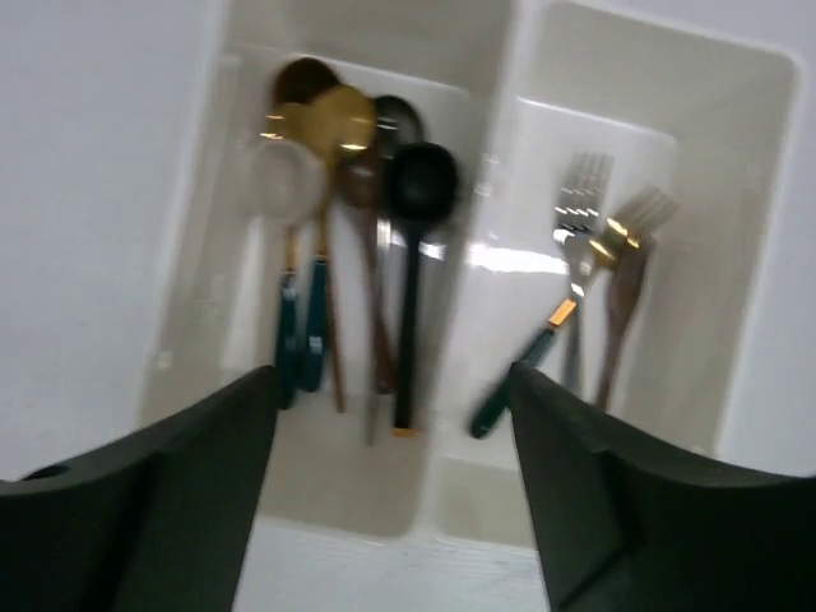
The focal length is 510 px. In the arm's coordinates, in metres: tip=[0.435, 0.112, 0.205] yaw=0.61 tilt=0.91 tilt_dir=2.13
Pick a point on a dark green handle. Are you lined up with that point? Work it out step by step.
Dark green handle: at (315, 319)
Going straight down, the gripper lands at: (389, 350)
Error right in the image ≈ -0.044 m
Error up in the image ≈ 0.020 m
Image right, in the arm's axes = (cos(yaw), sin(yaw)) = (cos(0.61), sin(0.61)) = (0.820, 0.573)
Image up, in the arm's axes = (-sin(yaw), cos(yaw)) = (-0.573, 0.820)
Move = error right × image right + error up × image up = -0.044 × (0.820, 0.573) + 0.020 × (-0.573, 0.820) = (-0.048, -0.009) m
Goal = tip + move = (0.435, 0.112) + (-0.048, -0.009) = (0.387, 0.103) m
Distance to move = √((-0.048)² + (-0.009)²) = 0.049 m
Lined up (within 0.02 m)? 0.049 ≥ 0.02, so no
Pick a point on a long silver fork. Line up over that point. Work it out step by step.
Long silver fork: at (582, 190)
Going straight down, the gripper lands at: (389, 350)
Error right in the image ≈ 0.125 m
Error up in the image ≈ 0.100 m
Image right, in the arm's axes = (cos(yaw), sin(yaw)) = (cos(0.61), sin(0.61)) = (0.820, 0.573)
Image up, in the arm's axes = (-sin(yaw), cos(yaw)) = (-0.573, 0.820)
Move = error right × image right + error up × image up = 0.125 × (0.820, 0.573) + 0.100 × (-0.573, 0.820) = (0.045, 0.154) m
Goal = tip + move = (0.435, 0.112) + (0.045, 0.154) = (0.480, 0.266) m
Distance to move = √(0.045² + 0.154²) = 0.160 m
Lined up already (within 0.02 m)? 0.160 ≥ 0.02, so no
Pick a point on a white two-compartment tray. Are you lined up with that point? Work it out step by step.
White two-compartment tray: at (491, 73)
Going straight down, the gripper lands at: (389, 350)
Error right in the image ≈ 0.052 m
Error up in the image ≈ 0.139 m
Image right, in the arm's axes = (cos(yaw), sin(yaw)) = (cos(0.61), sin(0.61)) = (0.820, 0.573)
Image up, in the arm's axes = (-sin(yaw), cos(yaw)) = (-0.573, 0.820)
Move = error right × image right + error up × image up = 0.052 × (0.820, 0.573) + 0.139 × (-0.573, 0.820) = (-0.037, 0.144) m
Goal = tip + move = (0.435, 0.112) + (-0.037, 0.144) = (0.398, 0.256) m
Distance to move = √((-0.037)² + 0.144²) = 0.149 m
Lined up (within 0.02 m)? 0.149 ≥ 0.02, so no
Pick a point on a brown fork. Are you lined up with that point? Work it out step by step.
Brown fork: at (630, 273)
Going straight down, the gripper lands at: (389, 350)
Error right in the image ≈ 0.154 m
Error up in the image ≈ 0.045 m
Image right, in the arm's axes = (cos(yaw), sin(yaw)) = (cos(0.61), sin(0.61)) = (0.820, 0.573)
Image up, in the arm's axes = (-sin(yaw), cos(yaw)) = (-0.573, 0.820)
Move = error right × image right + error up × image up = 0.154 × (0.820, 0.573) + 0.045 × (-0.573, 0.820) = (0.100, 0.125) m
Goal = tip + move = (0.435, 0.112) + (0.100, 0.125) = (0.535, 0.237) m
Distance to move = √(0.100² + 0.125²) = 0.160 m
Lined up (within 0.02 m)? 0.160 ≥ 0.02, so no
